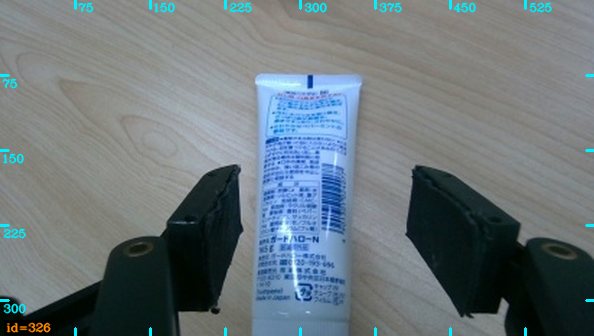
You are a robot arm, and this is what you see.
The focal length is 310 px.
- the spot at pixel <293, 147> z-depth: 14.6 centimeters
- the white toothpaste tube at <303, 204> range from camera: 13.1 centimeters
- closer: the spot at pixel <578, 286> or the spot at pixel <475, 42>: the spot at pixel <578, 286>
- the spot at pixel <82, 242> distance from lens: 16.3 centimeters
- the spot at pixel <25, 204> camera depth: 17.3 centimeters
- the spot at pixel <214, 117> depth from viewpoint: 18.6 centimeters
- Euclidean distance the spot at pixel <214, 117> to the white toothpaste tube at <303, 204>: 8.8 centimeters
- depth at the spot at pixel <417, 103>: 18.0 centimeters
